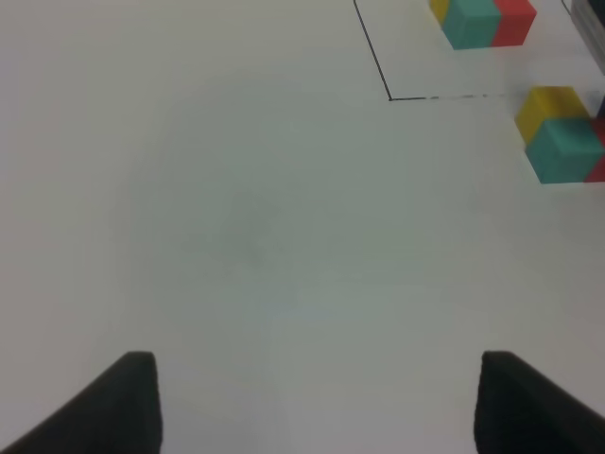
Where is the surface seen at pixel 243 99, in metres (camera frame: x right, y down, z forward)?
(-0.057, -0.116, 0.511)

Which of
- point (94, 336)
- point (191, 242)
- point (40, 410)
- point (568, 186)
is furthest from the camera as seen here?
point (568, 186)

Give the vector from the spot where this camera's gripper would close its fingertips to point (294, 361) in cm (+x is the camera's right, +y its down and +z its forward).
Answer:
(-1.2, 5.3, 24.1)

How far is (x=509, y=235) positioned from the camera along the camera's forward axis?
44.6 centimetres

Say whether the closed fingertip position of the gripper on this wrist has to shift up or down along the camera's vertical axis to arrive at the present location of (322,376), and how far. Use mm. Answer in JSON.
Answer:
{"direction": "down", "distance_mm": 62}

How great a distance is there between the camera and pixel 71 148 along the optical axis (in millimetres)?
456

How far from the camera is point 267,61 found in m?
0.547

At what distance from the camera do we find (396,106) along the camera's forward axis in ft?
1.723

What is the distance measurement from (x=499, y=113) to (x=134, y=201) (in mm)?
334

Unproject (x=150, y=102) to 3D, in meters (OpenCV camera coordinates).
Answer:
(-0.135, -0.110, 0.497)

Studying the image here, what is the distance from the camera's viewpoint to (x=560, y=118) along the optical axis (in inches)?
18.77

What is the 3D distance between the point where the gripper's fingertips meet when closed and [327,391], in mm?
242

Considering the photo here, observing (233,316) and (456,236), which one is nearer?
(233,316)

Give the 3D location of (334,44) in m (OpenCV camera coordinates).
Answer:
(0.026, -0.184, 0.572)

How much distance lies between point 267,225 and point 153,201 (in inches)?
3.44

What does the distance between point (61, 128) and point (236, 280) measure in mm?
203

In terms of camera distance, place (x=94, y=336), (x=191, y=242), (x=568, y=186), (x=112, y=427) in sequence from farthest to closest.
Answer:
(x=568, y=186), (x=191, y=242), (x=94, y=336), (x=112, y=427)

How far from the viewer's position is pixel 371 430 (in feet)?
1.127

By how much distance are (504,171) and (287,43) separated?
242 mm

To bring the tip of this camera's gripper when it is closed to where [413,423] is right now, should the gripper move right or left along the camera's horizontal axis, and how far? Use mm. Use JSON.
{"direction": "right", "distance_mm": 61}

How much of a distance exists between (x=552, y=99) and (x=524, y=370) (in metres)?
0.437

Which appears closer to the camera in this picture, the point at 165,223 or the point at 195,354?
the point at 195,354

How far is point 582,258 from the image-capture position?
438mm

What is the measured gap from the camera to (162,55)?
0.537 meters

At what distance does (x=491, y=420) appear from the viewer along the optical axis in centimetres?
11.5

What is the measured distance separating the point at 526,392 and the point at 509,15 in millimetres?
542

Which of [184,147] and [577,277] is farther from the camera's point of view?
[184,147]
